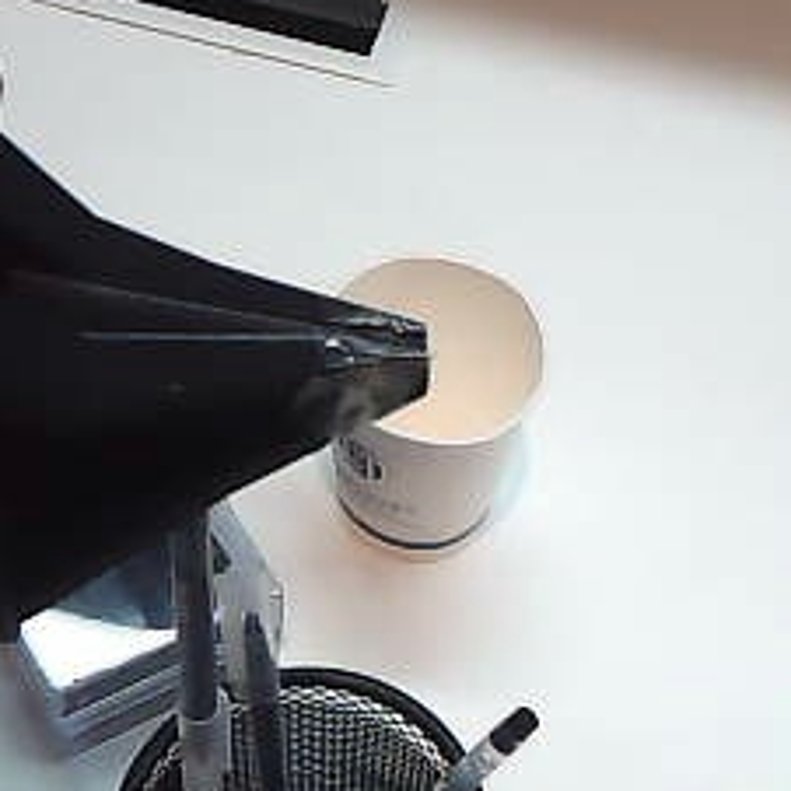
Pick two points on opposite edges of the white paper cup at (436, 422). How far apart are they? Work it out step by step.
Physical span ≈ 9.6 cm
Endpoints: (434, 551), (440, 261)
Span in the image = sqrt((440 - 434)^2 + (551 - 261)^2) = 290 px
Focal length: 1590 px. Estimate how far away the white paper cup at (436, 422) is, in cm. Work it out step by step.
Distance = focal length * physical span / span in the image = 1590 * 9.6 / 290 = 52.6 cm
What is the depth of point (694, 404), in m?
0.59
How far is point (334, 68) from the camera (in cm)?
67.5
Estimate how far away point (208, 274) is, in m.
0.27
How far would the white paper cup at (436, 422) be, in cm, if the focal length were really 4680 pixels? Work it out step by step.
Distance = focal length * physical span / span in the image = 4680 * 9.6 / 290 = 154.9 cm
